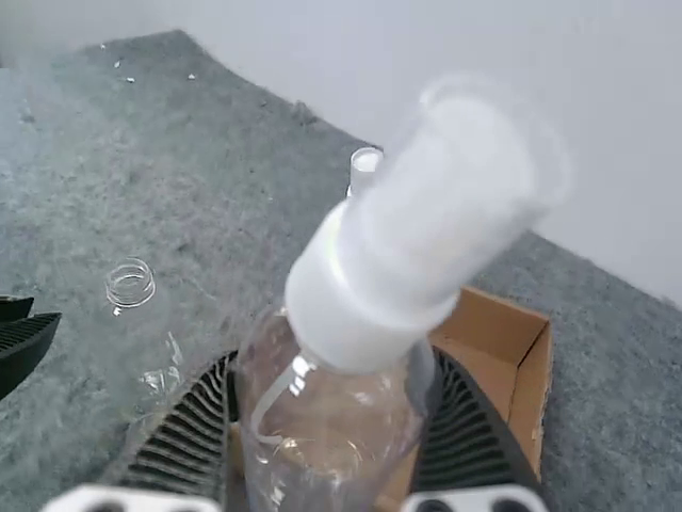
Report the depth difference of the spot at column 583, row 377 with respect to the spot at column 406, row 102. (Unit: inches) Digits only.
-5.5
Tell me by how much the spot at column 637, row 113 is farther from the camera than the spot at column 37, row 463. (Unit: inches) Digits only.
5.1
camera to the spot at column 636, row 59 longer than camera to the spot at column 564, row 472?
yes
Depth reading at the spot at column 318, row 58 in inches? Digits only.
22.3
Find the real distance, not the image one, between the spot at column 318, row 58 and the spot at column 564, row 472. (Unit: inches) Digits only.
19.1
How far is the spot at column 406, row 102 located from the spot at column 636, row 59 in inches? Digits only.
8.7
